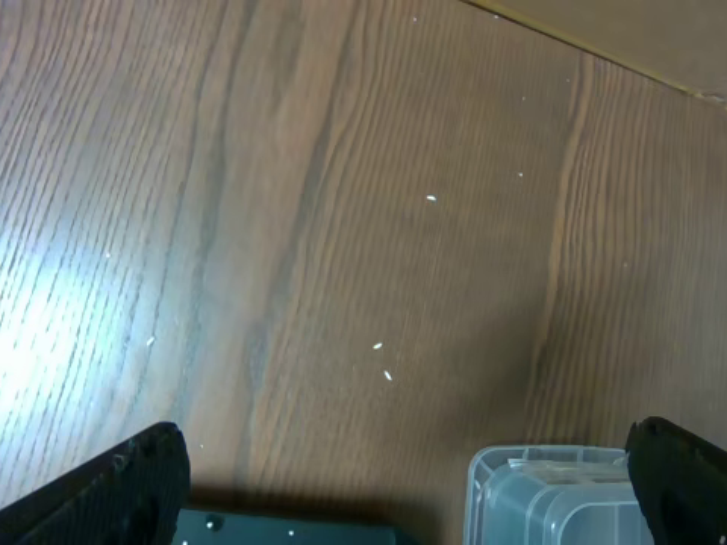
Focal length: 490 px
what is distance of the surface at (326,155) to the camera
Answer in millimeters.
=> About 342 mm from the camera.
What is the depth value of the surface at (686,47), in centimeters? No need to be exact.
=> Roughly 37 cm from the viewpoint.
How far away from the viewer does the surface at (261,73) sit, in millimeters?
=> It's roughly 339 mm from the lens.
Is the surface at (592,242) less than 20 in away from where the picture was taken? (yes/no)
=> yes
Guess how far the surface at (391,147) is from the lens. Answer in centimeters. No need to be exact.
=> About 35 cm from the camera.
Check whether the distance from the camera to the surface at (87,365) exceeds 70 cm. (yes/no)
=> no
